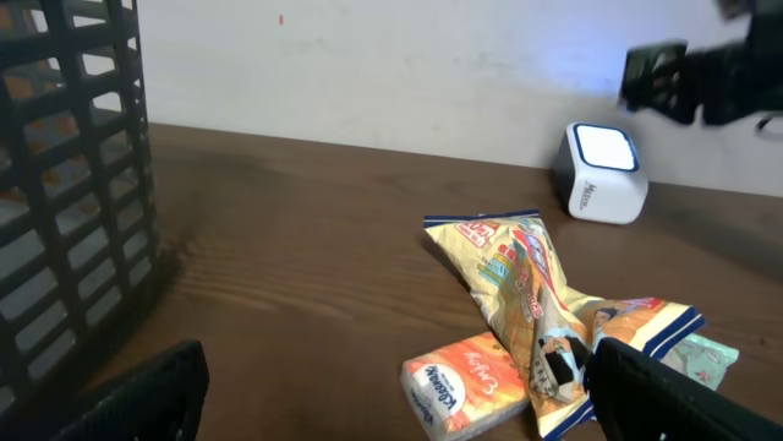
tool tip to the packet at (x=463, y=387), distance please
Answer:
163 mm, roughly.
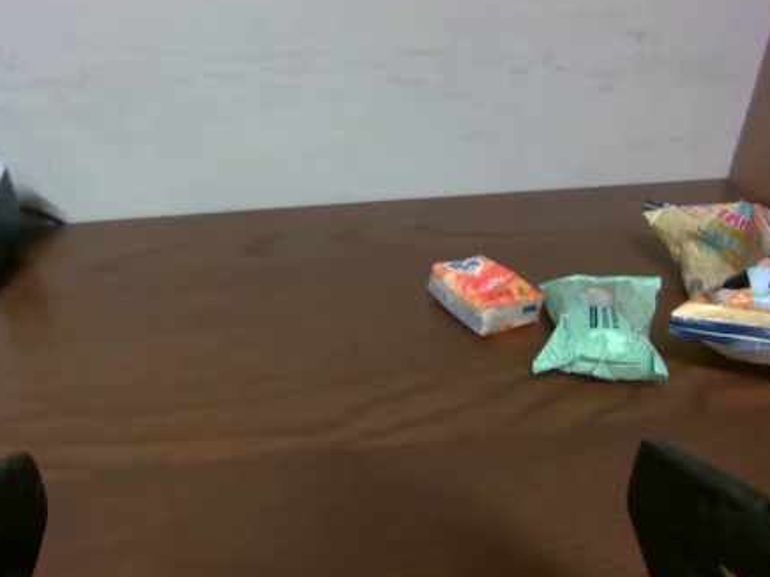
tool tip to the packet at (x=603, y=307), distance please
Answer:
342 mm, roughly.
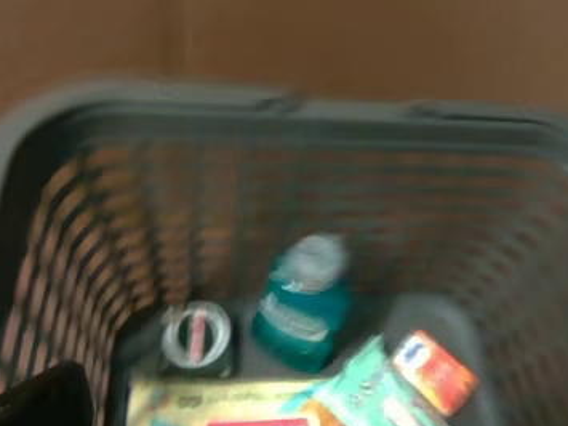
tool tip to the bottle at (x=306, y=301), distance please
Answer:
337 mm, roughly.
